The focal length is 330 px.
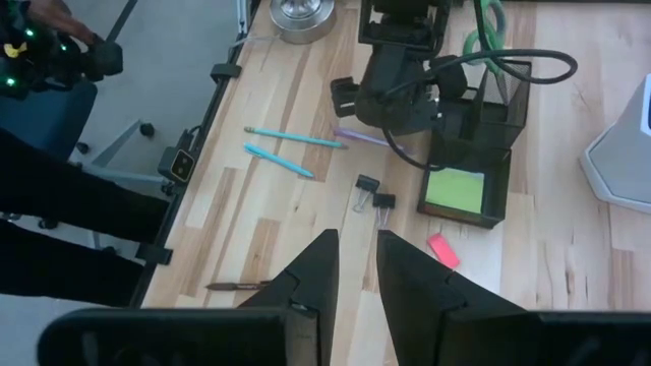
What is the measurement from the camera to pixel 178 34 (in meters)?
1.96

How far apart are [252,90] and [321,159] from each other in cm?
20.0

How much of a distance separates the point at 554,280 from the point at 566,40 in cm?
40.4

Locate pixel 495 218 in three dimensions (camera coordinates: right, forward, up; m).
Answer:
(0.217, 0.418, -0.042)

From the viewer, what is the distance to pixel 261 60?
637mm

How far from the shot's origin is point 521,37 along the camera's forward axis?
0.57 m

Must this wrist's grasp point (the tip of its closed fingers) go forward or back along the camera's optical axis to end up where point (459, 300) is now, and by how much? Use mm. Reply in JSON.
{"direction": "back", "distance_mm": 47}

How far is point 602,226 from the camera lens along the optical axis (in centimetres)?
43.6

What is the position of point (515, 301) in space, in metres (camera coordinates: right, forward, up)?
(0.245, 0.421, -0.150)

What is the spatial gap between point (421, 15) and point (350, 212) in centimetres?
28.1

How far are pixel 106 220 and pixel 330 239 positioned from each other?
3.640 ft

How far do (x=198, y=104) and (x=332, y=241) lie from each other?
1818mm

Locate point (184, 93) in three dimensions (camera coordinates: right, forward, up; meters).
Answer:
(-0.761, 1.774, 0.499)

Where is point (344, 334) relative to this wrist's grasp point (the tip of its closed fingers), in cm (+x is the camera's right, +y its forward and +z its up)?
(1.5, 32.9, -18.2)

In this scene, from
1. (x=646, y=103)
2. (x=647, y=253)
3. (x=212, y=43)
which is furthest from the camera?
(x=212, y=43)

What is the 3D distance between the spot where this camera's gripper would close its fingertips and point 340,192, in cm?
40.4

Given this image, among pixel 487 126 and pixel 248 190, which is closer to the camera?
pixel 487 126

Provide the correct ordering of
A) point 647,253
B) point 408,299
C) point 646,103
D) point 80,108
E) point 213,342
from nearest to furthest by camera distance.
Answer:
point 213,342, point 408,299, point 646,103, point 647,253, point 80,108

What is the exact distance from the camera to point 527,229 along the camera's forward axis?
17.73 inches

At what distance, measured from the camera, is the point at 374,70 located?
341 mm

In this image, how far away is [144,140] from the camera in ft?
5.58

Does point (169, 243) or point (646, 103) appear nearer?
point (646, 103)

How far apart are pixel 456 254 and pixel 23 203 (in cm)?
97.7

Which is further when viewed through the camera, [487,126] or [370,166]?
[370,166]

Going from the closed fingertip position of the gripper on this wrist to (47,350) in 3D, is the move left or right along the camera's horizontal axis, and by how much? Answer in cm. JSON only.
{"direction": "left", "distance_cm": 4.2}

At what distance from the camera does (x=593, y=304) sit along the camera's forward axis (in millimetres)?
406

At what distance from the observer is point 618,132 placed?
38.8 centimetres
